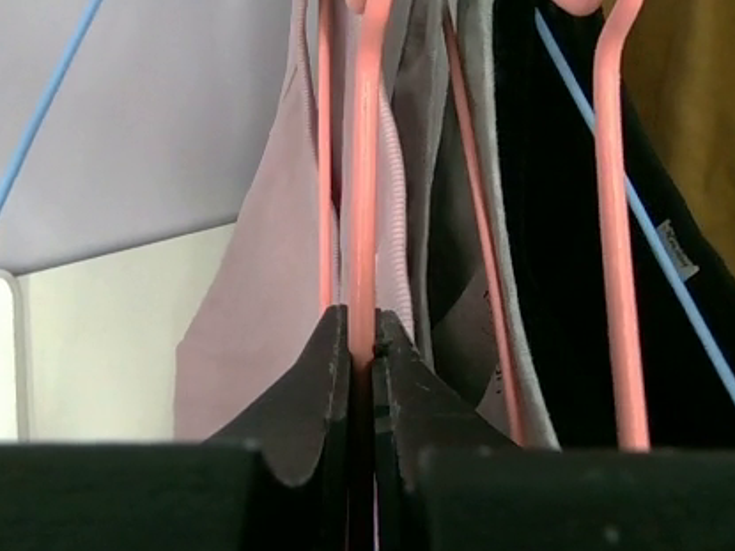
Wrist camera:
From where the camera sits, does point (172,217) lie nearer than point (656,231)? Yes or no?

No

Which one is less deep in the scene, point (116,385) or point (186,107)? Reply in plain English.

Going with point (186,107).

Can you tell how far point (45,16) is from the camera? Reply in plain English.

Its depth is about 33.6 centimeters.

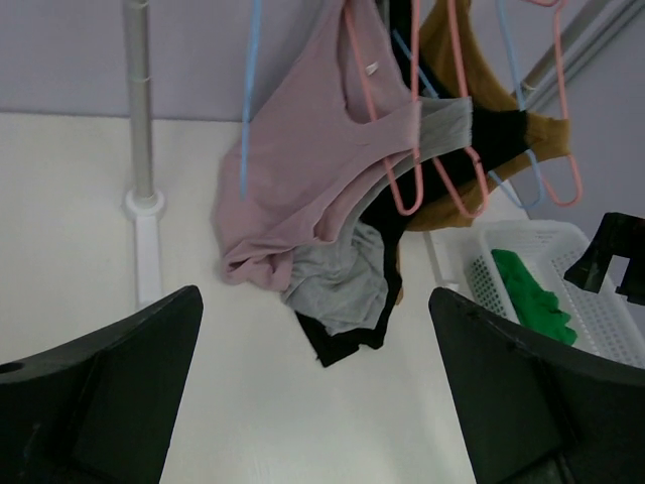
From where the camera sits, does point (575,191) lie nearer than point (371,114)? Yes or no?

No

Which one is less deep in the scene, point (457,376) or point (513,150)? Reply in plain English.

Going with point (457,376).

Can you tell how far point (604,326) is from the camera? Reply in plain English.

Its depth is about 71.3 centimeters.

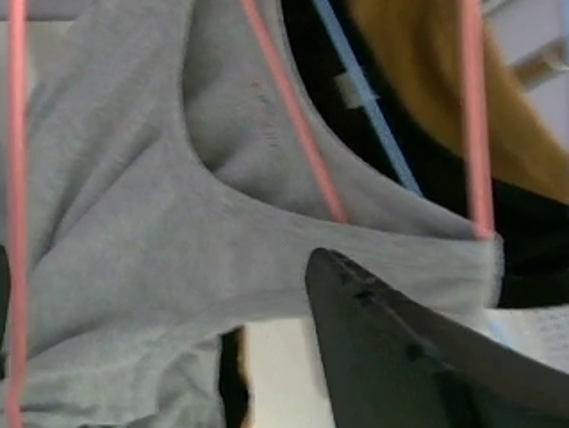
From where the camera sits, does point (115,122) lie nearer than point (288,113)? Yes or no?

No

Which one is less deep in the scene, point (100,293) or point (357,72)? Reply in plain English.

Going with point (357,72).

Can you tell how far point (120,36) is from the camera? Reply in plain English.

Its depth is about 39.9 centimeters.

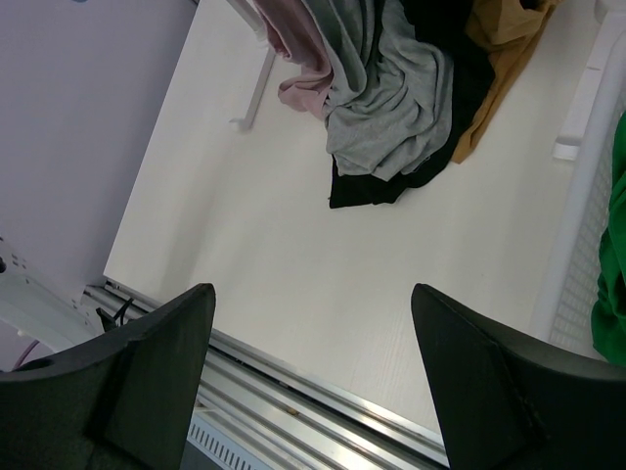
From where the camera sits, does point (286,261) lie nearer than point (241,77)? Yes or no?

Yes

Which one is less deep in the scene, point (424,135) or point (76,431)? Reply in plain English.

Going with point (76,431).

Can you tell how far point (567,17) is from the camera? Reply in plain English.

Its depth is about 42.2 centimeters.

